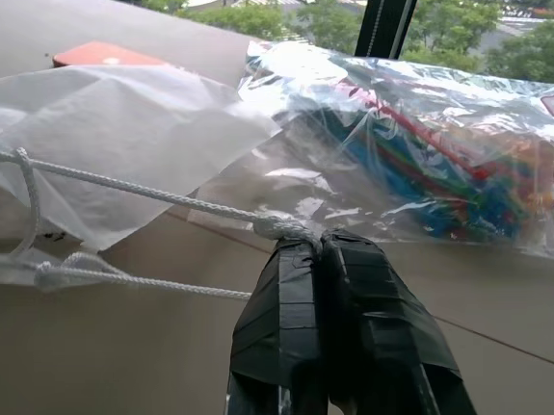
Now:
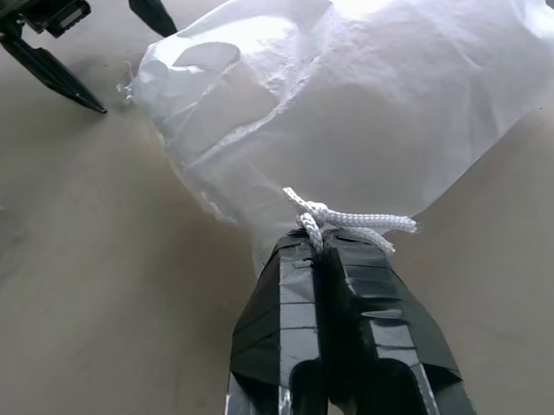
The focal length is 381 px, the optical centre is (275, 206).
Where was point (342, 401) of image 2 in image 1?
on the gripper
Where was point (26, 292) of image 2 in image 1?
out of view
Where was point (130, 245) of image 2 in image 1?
out of view
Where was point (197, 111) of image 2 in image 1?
out of view
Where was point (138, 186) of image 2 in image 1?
out of view
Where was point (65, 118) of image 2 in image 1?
out of view
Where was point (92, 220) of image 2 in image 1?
out of view
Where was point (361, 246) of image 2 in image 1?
on the gripper
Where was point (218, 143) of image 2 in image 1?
out of view
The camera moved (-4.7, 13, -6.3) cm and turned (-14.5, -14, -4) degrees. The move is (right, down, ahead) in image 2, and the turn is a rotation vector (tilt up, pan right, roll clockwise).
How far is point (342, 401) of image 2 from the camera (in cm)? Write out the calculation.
Same point in image 1: it moves with the camera, so can't triangulate
Estimated depth ≈ 6.5 cm
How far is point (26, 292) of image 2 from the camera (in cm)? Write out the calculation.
Same point in image 1: out of view, so can't triangulate
Estimated depth ≈ 16.8 cm
